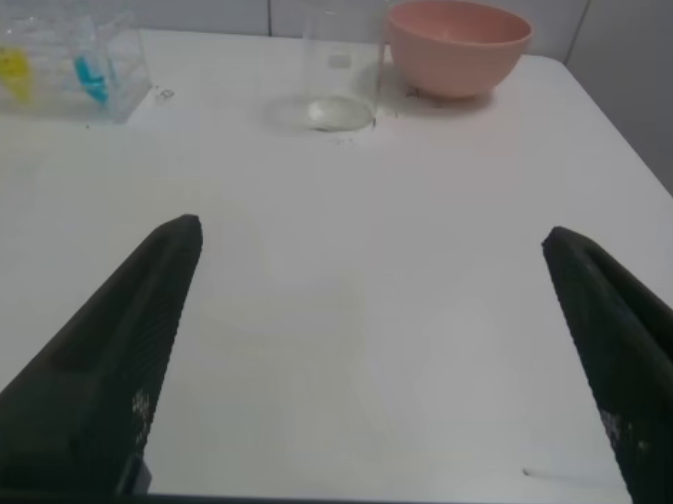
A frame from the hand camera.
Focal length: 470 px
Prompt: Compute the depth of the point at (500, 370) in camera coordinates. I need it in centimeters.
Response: 25.6 centimeters.

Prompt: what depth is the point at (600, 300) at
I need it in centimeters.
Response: 9.6 centimeters.

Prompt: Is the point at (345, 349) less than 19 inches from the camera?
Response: Yes.

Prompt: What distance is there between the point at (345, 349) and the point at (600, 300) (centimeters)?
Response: 17.8 centimeters.

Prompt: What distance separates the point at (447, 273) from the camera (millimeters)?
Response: 308 millimeters.

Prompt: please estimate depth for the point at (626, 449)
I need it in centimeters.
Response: 8.7 centimeters.

